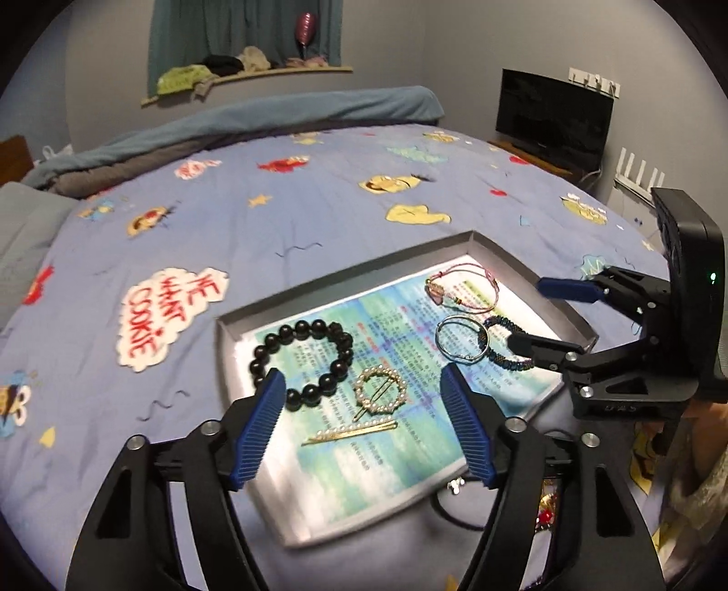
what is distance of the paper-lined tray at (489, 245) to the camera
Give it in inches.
11in
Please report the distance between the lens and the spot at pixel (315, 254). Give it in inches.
13in
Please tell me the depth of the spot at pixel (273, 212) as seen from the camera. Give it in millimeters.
413mm
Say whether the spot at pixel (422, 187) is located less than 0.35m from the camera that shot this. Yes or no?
no
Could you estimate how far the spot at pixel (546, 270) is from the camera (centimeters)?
32cm
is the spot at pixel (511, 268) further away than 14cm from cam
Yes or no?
yes
